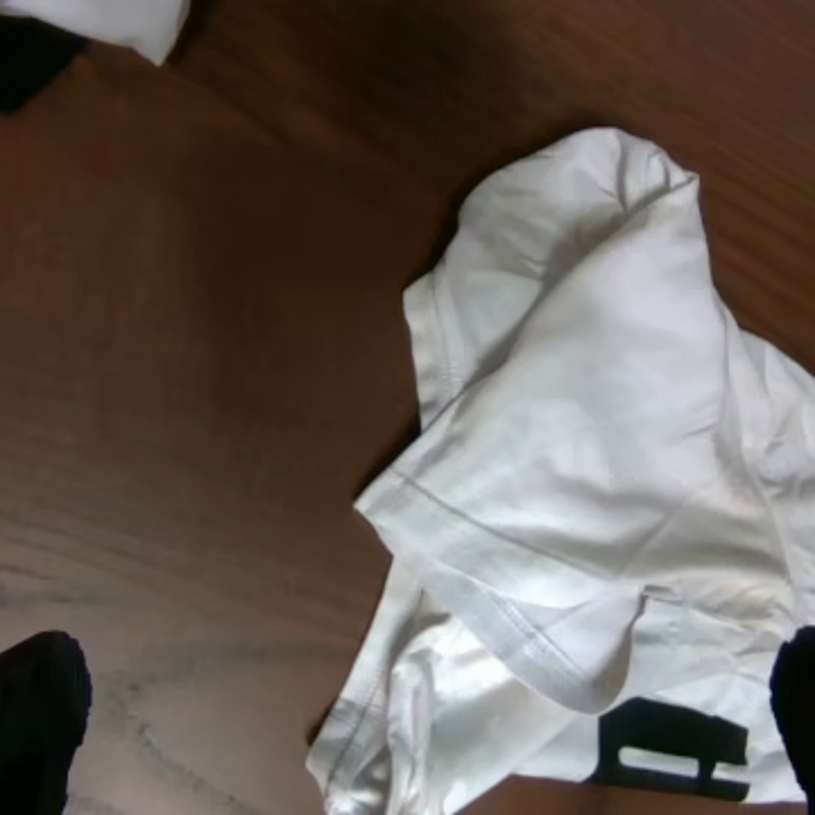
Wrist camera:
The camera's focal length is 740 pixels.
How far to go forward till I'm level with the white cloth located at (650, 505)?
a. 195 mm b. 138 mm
a. 195 mm
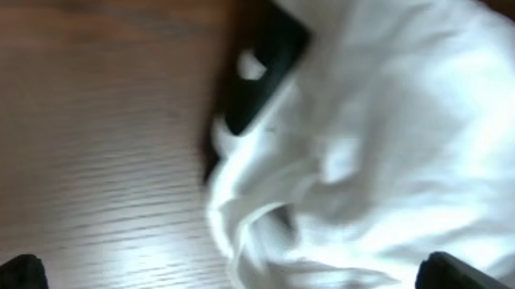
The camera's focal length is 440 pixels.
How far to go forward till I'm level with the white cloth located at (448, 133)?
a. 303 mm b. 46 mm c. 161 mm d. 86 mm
b. 46 mm
